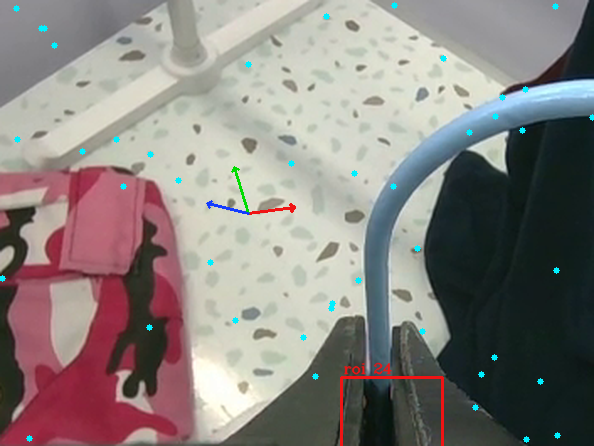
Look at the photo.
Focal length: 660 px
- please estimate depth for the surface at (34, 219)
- 23.5 inches
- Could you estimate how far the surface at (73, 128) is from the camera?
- 26.2 inches
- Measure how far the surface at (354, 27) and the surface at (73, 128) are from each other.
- 12.6 inches
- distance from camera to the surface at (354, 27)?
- 29.9 inches
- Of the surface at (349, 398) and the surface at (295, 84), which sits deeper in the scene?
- the surface at (295, 84)
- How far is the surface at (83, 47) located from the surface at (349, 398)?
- 30.2 inches
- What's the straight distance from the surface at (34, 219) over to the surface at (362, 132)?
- 12.4 inches
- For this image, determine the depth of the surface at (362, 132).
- 26.8 inches
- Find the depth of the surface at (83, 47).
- 31.0 inches
